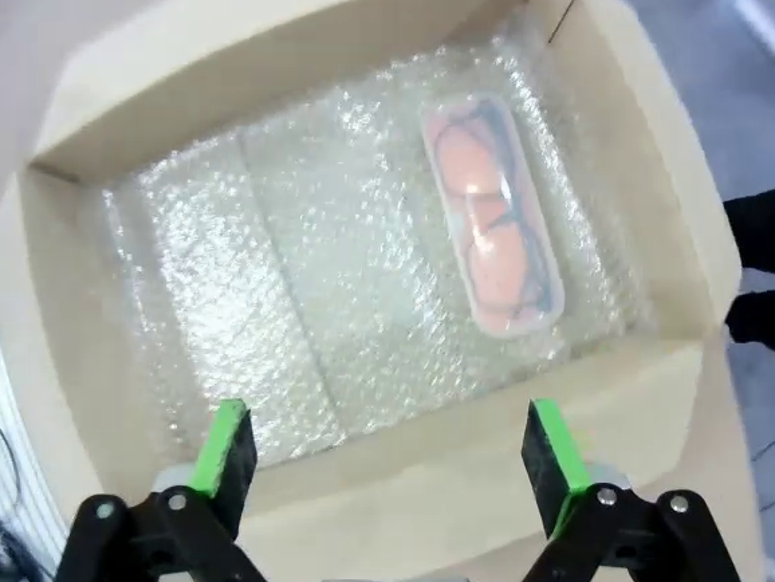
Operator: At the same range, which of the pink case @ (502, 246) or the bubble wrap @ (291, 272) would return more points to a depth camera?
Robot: the bubble wrap
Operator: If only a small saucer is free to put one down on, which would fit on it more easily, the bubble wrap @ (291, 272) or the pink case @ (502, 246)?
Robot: the pink case
